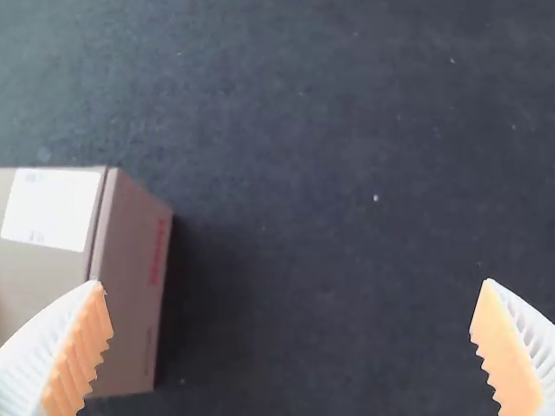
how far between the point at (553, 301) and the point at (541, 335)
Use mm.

roughly 212 mm

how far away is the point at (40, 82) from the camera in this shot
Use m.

roughly 0.404 m

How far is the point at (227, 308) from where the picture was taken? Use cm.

roughly 31.3 cm

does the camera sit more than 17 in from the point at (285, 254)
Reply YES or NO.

NO

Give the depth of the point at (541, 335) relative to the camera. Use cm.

roughly 10.1 cm

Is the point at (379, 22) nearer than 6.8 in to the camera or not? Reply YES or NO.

NO

